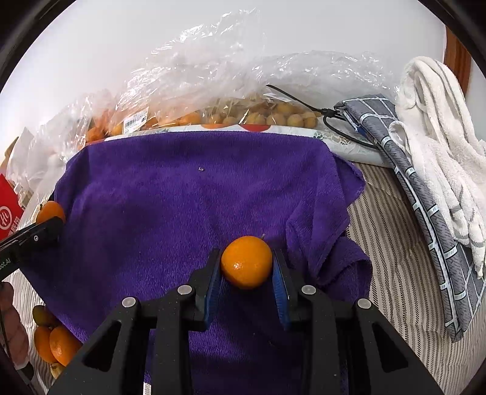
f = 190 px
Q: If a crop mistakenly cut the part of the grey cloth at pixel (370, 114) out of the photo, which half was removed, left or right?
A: Right.
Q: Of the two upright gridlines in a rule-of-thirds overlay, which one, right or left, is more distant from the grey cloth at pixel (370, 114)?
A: Left.
